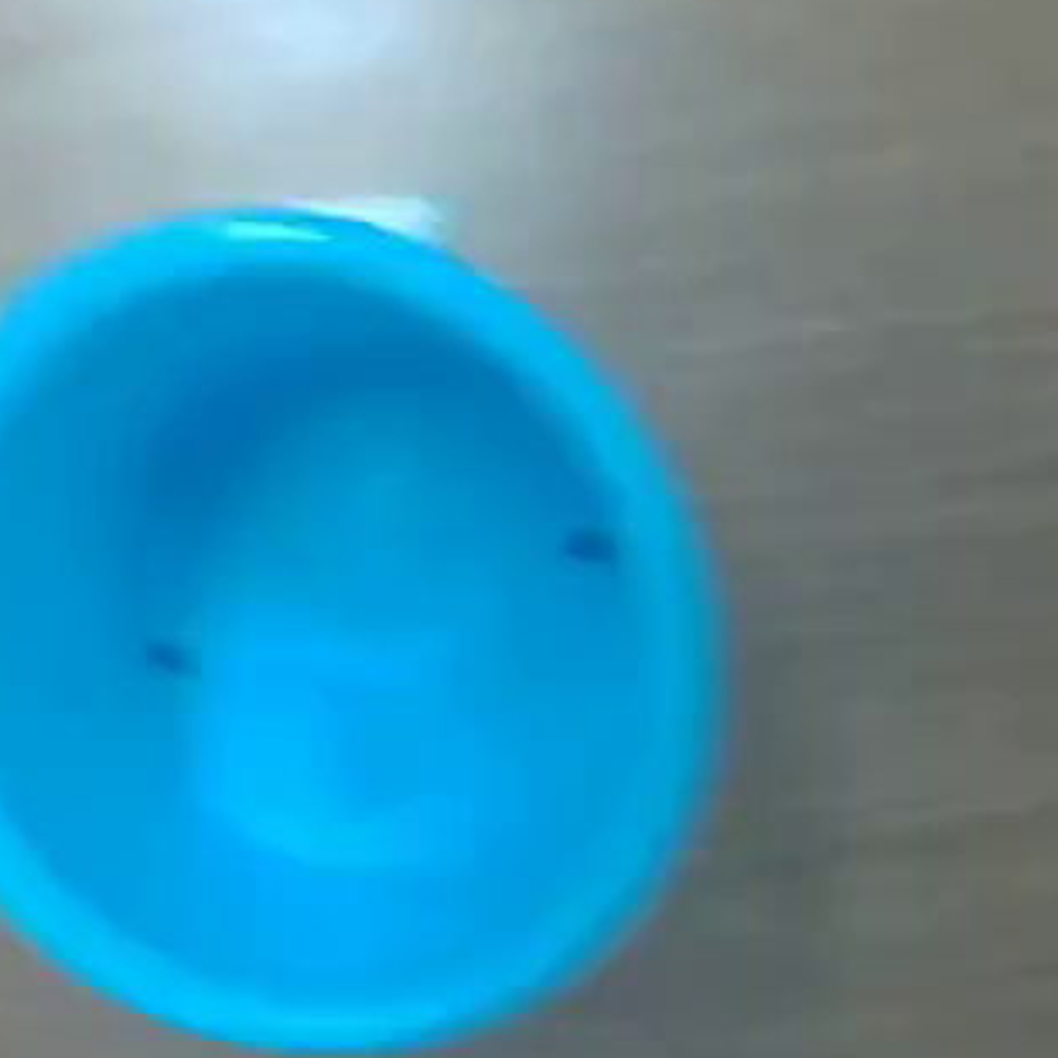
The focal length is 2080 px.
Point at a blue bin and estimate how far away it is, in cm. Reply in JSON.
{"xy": [298, 629], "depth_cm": 31.8}
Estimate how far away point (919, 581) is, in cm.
31.3
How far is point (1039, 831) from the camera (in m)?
0.32
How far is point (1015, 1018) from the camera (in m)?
0.32
